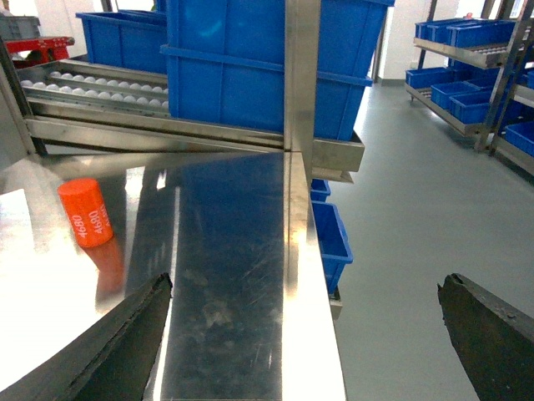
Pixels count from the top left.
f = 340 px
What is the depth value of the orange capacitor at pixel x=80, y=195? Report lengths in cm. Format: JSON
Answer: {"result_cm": 41.1}
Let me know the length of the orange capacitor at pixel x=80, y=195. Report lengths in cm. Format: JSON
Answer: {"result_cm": 9.1}
